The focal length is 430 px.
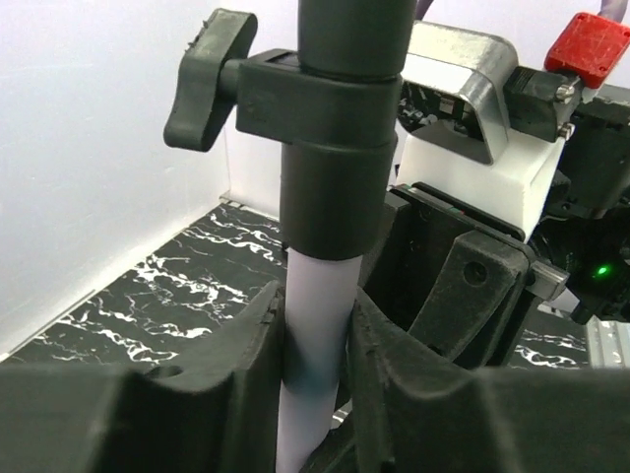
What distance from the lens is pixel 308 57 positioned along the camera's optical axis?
82 millimetres

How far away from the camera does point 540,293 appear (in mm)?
142

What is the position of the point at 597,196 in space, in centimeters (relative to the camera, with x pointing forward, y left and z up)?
(18.8, -12.7, 1.8)

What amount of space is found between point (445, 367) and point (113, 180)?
2.172ft

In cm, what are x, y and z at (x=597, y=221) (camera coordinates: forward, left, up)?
(22.3, -15.1, 0.8)

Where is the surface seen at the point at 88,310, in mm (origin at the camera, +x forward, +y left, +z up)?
(612, 326, -107)

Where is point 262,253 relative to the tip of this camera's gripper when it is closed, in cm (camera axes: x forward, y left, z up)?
(61.4, 9.4, -1.2)

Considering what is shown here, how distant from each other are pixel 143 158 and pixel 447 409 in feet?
2.370

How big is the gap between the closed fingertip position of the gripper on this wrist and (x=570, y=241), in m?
0.153

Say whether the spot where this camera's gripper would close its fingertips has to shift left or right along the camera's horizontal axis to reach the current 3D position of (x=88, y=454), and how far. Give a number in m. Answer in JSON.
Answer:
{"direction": "left", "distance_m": 0.016}

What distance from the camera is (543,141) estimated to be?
140 mm

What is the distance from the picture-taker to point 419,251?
16.5cm

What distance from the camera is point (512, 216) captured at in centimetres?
14.8

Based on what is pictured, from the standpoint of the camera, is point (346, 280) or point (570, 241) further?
point (570, 241)

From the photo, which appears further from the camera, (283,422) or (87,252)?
(87,252)

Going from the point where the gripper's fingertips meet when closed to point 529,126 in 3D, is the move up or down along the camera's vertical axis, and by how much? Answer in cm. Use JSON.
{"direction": "up", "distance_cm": 5.4}

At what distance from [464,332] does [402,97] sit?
0.273 feet

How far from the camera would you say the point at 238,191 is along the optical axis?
93.7 centimetres

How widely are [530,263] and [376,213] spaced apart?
6.7 centimetres

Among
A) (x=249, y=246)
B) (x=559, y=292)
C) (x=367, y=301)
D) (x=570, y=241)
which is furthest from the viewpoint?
(x=249, y=246)

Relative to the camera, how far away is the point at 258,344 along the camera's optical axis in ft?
0.296

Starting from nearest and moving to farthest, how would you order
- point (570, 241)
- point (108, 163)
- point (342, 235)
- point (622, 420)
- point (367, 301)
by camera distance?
point (622, 420) < point (342, 235) < point (367, 301) < point (570, 241) < point (108, 163)

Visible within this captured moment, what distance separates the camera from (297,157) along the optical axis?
90 millimetres

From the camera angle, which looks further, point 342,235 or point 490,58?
point 490,58

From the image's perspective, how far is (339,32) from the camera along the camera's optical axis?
0.252ft

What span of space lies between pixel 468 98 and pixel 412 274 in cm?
7.3
